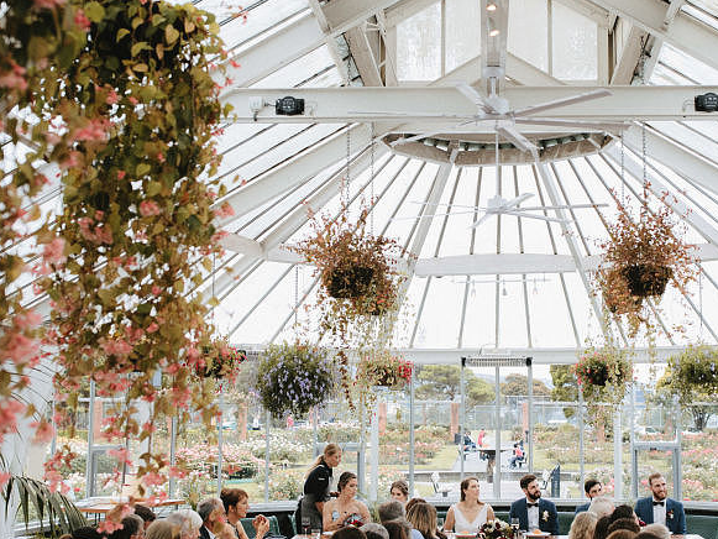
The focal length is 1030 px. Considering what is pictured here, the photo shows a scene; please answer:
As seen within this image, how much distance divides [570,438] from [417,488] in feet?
8.66

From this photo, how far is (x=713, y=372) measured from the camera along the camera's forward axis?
1218 centimetres

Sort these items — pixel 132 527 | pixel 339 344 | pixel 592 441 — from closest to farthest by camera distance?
pixel 132 527
pixel 339 344
pixel 592 441

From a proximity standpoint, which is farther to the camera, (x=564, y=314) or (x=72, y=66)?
(x=564, y=314)

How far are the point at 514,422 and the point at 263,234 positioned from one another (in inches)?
225

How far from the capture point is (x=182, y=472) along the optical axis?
123 inches

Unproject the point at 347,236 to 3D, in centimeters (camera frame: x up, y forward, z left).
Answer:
(29, 906, 9)

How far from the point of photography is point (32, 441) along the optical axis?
231 cm

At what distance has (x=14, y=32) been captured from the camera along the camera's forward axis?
1.97m

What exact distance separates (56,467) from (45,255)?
805 millimetres

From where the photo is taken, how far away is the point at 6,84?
6.08 ft

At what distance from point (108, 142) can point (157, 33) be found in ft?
1.14

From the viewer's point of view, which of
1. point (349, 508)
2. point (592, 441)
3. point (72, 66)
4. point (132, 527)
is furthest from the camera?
point (592, 441)

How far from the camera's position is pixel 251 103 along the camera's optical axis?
9.42m

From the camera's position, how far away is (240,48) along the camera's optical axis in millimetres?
8773

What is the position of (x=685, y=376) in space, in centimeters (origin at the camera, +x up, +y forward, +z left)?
(-132, 1235, -399)

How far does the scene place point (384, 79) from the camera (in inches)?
426

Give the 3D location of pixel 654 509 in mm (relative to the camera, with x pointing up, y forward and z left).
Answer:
(-2650, 11155, -3246)

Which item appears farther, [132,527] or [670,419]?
[670,419]

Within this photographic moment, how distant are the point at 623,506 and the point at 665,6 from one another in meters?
4.17

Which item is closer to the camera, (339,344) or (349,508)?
(349,508)

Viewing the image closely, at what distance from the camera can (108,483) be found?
10.9 ft

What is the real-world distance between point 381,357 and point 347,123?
4.29 metres
